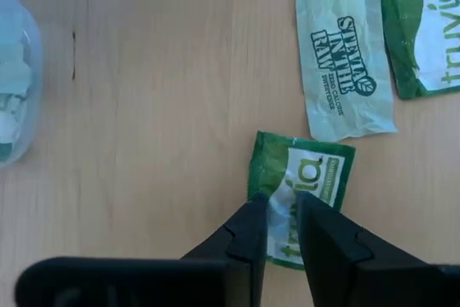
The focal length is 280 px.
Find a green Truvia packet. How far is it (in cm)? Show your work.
Pixel: (297, 165)
Edge pixels: (277, 263), (306, 140)
Apparent span = √((306 - 277)² + (263 - 140)²) = 126 px
Physical span ≈ 4.8 cm
Depth = focal length · physical span / apparent span = 280 · 4.8 / 126 = 10.7 cm
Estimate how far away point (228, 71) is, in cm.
11.1
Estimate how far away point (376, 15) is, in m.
0.108
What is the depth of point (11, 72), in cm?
10.7
